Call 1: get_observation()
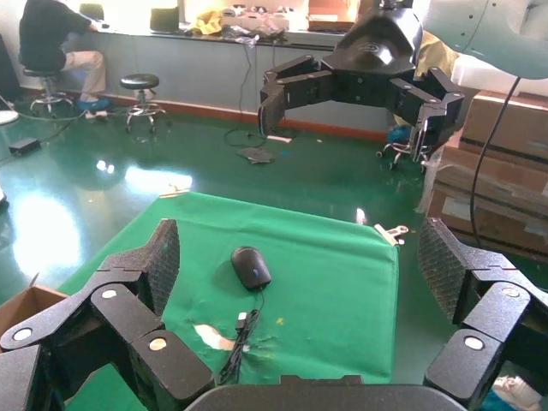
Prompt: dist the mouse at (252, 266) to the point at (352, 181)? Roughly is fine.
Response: about 7 feet

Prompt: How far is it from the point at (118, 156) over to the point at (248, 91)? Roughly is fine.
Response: about 4 feet

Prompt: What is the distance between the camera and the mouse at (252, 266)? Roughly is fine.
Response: about 2 feet

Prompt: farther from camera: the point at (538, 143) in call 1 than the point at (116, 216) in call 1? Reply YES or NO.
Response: NO

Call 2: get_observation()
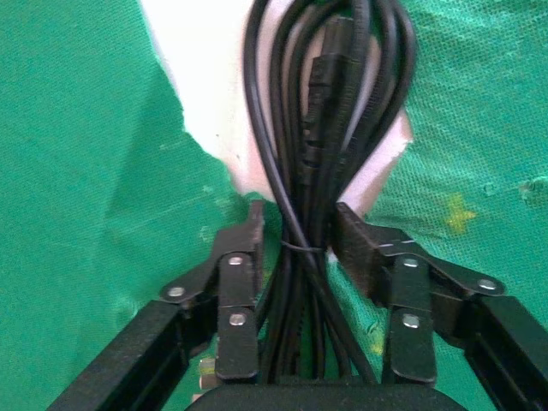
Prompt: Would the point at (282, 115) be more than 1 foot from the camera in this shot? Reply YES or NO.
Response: NO

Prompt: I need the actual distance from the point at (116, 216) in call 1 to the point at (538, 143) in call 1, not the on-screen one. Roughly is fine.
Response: about 7 feet

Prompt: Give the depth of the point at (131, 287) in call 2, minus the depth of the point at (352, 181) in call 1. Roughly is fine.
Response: -8 feet

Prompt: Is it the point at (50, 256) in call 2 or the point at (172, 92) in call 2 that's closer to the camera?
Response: the point at (172, 92) in call 2

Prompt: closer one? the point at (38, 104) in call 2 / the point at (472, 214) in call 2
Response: the point at (472, 214) in call 2

